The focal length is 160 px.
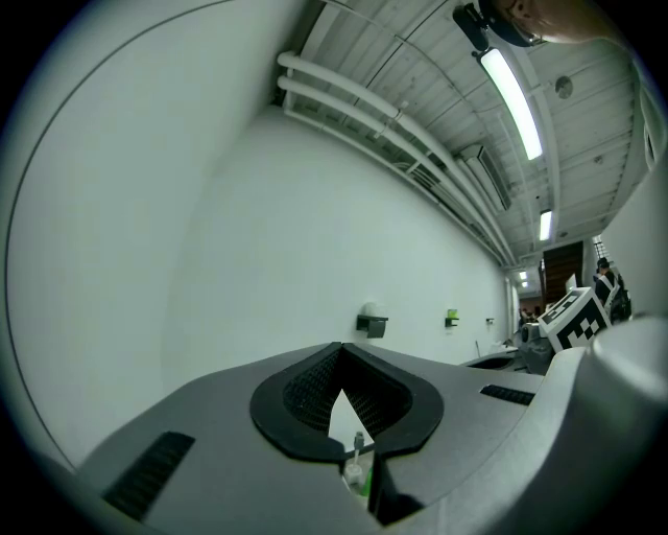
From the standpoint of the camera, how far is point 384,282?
1.128 meters

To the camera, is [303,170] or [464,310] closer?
[303,170]

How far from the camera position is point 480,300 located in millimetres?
2104

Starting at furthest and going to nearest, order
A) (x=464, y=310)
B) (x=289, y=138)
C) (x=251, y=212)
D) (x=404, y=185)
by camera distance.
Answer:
(x=464, y=310) → (x=404, y=185) → (x=289, y=138) → (x=251, y=212)

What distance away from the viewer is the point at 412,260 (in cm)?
133.2

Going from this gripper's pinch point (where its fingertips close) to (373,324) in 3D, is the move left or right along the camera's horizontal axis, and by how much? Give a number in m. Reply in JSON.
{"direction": "right", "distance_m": 0.202}

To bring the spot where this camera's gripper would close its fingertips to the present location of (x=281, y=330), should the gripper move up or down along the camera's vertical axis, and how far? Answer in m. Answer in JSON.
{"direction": "down", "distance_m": 0.281}

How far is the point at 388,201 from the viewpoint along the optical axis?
1.334m

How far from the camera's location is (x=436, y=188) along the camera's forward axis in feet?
5.356

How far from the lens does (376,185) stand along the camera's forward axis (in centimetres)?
129.6

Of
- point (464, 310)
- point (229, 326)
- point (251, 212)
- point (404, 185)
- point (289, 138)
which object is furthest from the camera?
point (464, 310)

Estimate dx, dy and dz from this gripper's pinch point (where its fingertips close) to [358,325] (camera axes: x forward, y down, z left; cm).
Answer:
(83.9, 32.1, -12.2)

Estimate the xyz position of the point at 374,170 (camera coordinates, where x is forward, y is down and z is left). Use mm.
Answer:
(1337, -896, -342)

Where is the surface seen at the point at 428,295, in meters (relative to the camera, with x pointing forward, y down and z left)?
(1.360, 0.277, -0.855)

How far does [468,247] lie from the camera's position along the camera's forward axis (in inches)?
84.28

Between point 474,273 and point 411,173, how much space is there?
1.910 m

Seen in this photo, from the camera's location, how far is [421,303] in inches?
50.65

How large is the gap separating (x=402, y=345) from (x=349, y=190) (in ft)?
4.148

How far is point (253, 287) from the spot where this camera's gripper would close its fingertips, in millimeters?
757

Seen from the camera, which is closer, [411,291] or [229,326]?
[229,326]

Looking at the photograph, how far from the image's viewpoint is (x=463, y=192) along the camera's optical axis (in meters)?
1.548

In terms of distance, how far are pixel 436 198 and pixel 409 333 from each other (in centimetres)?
162.7

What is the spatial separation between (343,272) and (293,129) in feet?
3.977

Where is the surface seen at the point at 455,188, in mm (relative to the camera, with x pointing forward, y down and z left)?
(1450, -883, -1342)

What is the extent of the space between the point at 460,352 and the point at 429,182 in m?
2.132

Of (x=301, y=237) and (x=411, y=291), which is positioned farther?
(x=411, y=291)

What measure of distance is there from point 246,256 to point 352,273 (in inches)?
24.75
